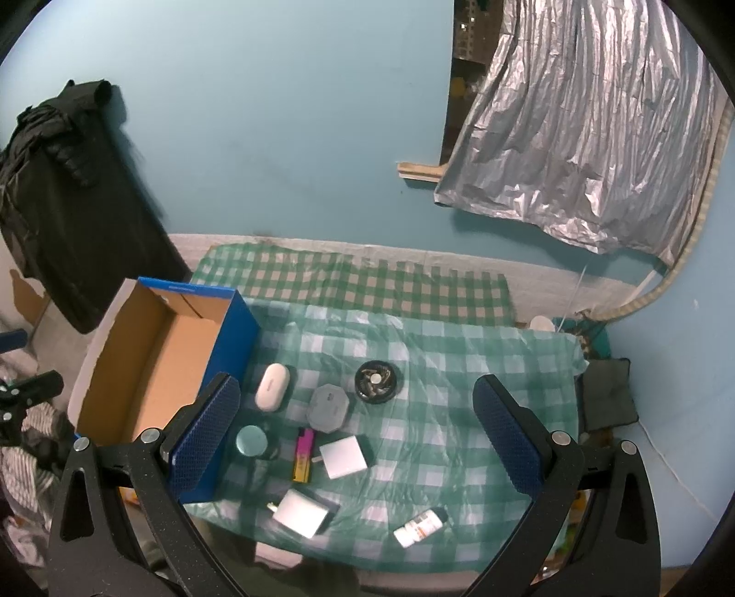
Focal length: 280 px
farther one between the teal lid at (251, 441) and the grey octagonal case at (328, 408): The grey octagonal case
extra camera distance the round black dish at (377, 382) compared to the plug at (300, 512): 10.3 cm
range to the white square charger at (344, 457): 31.8 cm
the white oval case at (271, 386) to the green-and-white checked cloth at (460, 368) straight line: 28.2 cm
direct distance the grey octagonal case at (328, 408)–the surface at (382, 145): 61.1 cm
